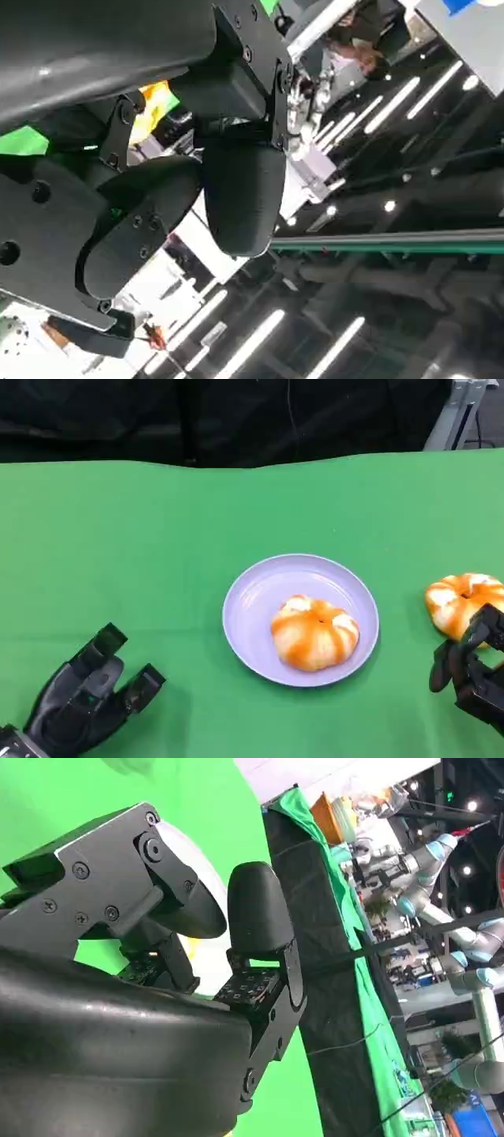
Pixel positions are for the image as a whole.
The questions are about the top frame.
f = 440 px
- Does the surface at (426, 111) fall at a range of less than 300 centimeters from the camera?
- Nope
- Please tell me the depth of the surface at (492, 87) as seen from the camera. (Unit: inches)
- Approximately 54.6 inches
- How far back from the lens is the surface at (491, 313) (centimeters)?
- Approximately 316.6 centimeters
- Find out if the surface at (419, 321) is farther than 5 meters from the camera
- Nope
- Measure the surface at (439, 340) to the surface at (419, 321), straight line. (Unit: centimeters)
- Approximately 32.9 centimeters
